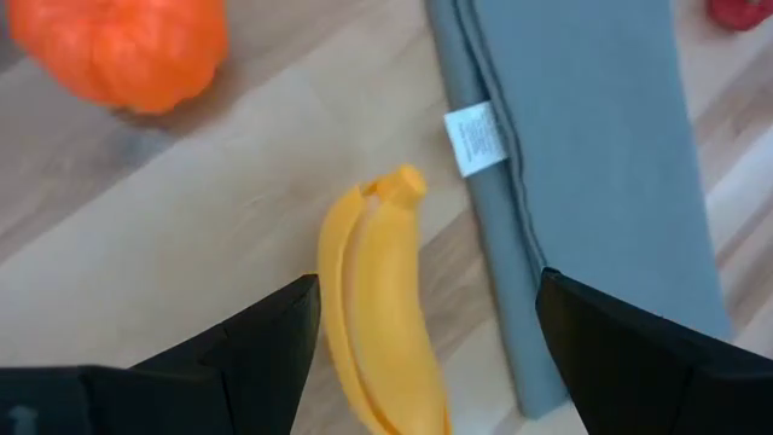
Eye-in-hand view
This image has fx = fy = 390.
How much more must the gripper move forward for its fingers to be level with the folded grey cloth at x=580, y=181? Looks like 3.0 inches.
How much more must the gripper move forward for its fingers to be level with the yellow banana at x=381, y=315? Looks like 0.4 inches.
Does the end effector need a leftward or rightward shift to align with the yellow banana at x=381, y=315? Looks like left.
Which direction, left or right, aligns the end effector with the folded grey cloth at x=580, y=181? Confirmed: right.
